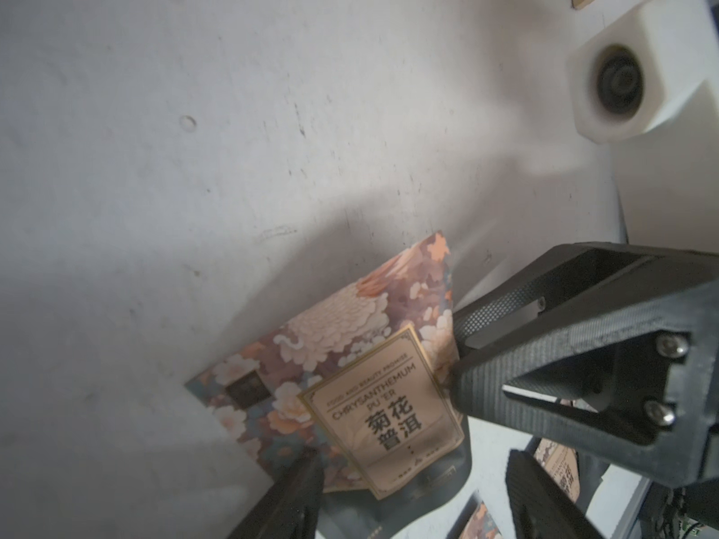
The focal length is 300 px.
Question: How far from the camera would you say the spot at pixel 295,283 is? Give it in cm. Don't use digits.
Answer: ten centimetres

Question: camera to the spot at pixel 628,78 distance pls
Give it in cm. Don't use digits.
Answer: nine centimetres

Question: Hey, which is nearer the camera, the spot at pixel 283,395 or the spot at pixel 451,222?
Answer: the spot at pixel 283,395

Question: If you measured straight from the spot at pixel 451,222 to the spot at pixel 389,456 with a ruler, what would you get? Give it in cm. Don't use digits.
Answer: nine centimetres

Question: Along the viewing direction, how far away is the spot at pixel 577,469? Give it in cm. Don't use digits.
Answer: eighteen centimetres

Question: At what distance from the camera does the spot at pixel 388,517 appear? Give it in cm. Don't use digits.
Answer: eleven centimetres

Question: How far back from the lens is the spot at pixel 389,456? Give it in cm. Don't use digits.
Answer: ten centimetres

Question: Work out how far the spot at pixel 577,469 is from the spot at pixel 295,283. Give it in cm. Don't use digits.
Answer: twenty-two centimetres

